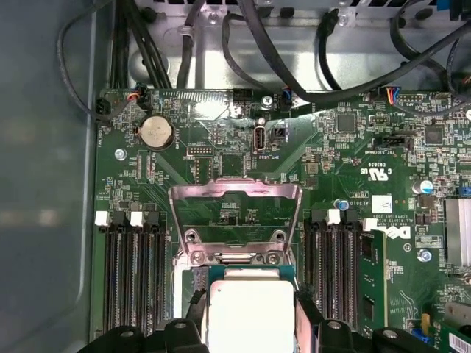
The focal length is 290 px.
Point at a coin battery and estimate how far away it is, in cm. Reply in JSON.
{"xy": [156, 132], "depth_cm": 18.4}
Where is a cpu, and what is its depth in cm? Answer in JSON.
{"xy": [251, 313], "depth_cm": 14.6}
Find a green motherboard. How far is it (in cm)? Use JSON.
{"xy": [353, 146], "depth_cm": 19.1}
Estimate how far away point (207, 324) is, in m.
0.142
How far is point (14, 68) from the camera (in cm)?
12.1
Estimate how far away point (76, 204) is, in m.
0.171
